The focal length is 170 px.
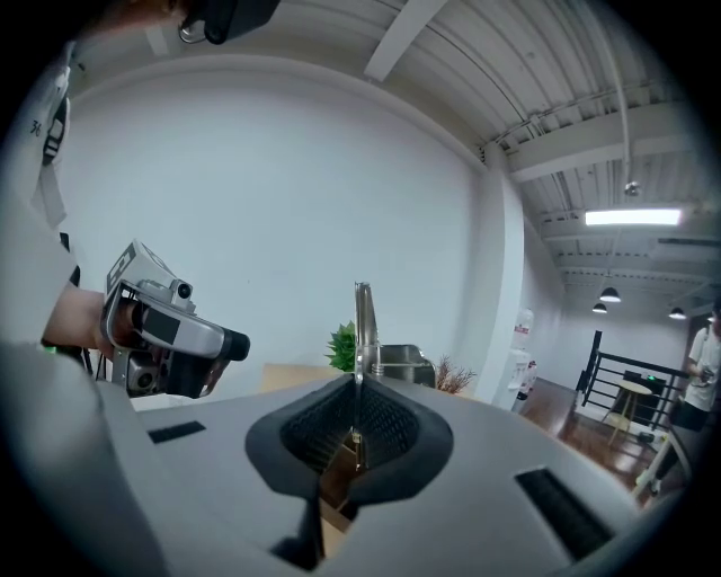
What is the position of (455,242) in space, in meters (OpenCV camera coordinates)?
(0.788, -0.378, 1.224)

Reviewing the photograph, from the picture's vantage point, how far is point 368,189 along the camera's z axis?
90.9 centimetres

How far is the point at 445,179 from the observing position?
115.7 centimetres

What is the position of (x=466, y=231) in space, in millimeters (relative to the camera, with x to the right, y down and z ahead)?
(950, -506, 1281)

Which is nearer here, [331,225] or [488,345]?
[331,225]

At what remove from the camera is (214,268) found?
2.129 ft

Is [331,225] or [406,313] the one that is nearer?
[331,225]

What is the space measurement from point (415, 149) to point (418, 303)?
3.775ft

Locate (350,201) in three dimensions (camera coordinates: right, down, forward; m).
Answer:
(-0.034, -0.490, 0.874)

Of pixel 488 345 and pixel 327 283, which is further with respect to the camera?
pixel 488 345

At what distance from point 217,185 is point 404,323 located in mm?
1309

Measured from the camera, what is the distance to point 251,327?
0.733 meters

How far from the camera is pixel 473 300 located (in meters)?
1.321

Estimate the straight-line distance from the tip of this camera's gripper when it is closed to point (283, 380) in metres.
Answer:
0.728

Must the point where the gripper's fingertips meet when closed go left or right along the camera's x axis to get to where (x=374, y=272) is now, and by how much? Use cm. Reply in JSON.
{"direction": "right", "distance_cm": 10.7}

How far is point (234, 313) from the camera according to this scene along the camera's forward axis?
2.293 ft

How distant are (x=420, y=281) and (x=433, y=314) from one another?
280mm

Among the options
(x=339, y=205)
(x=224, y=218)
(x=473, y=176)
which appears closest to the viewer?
(x=224, y=218)

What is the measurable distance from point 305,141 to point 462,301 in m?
1.587

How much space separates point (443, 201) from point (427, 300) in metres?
0.783

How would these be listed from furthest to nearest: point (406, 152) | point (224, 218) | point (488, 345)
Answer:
point (488, 345)
point (406, 152)
point (224, 218)

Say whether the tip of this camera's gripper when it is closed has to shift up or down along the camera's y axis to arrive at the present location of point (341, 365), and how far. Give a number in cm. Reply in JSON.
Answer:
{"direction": "down", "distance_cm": 26.3}

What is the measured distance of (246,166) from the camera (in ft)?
2.130

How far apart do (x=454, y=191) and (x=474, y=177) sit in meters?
0.488

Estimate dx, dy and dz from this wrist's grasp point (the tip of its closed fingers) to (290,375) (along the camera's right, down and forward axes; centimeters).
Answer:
(-30.3, 34.4, 60.4)

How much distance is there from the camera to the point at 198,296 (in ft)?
2.051

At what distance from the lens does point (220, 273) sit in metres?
0.661
